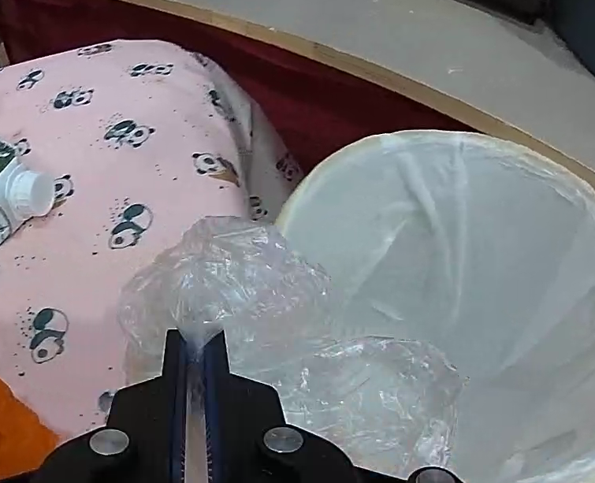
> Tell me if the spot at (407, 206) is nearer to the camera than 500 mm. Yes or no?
yes
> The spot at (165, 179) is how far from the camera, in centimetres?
29.4 cm
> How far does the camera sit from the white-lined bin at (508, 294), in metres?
0.373 m
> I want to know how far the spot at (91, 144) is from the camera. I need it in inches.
12.6 in
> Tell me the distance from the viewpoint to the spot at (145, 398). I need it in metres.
0.091 m
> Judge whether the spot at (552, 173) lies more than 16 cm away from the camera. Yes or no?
yes
